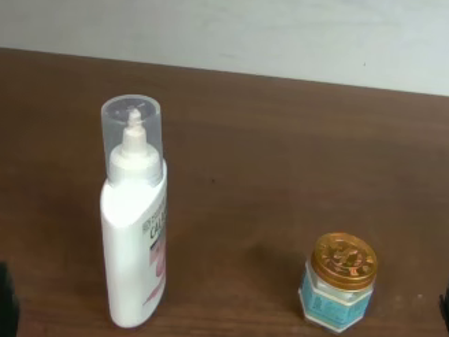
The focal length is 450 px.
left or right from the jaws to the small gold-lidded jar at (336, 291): Right.
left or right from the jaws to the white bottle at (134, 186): Left.
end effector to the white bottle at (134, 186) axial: 12 centimeters.
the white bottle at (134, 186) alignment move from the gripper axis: Left: 5 centimeters / down: 6 centimeters.
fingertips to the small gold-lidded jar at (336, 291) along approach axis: 12 centimeters.
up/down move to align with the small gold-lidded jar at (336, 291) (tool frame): Down: 13 centimeters.
